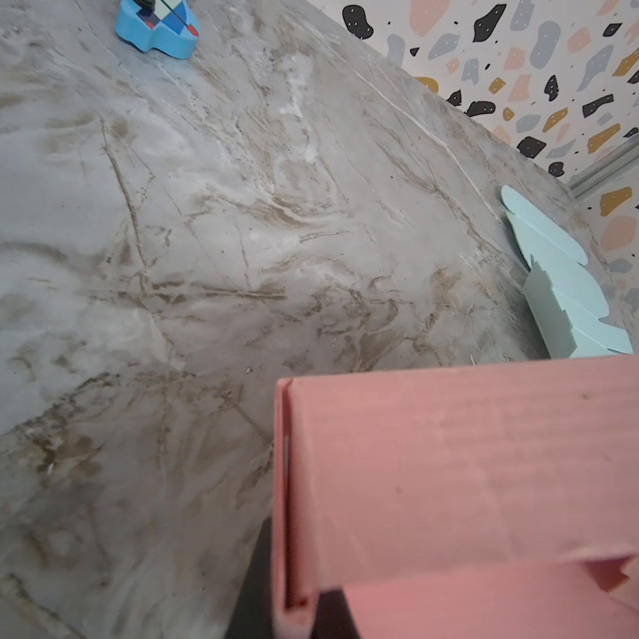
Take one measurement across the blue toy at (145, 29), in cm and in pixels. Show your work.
True size ~ 5.5 cm
Opposite edges: (115, 29), (198, 29)
Size in the image = 198 - 115 = 83 px
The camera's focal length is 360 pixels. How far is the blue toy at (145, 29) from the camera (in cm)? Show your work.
Distance from the camera = focal length * true size / size in the image = 360 * 5.5 / 83 = 23.9 cm
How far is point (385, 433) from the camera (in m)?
0.067
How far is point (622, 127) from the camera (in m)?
0.630
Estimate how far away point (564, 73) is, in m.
0.541
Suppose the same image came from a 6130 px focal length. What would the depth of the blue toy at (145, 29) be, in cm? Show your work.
Distance from the camera = focal length * true size / size in the image = 6130 * 5.5 / 83 = 406.2 cm
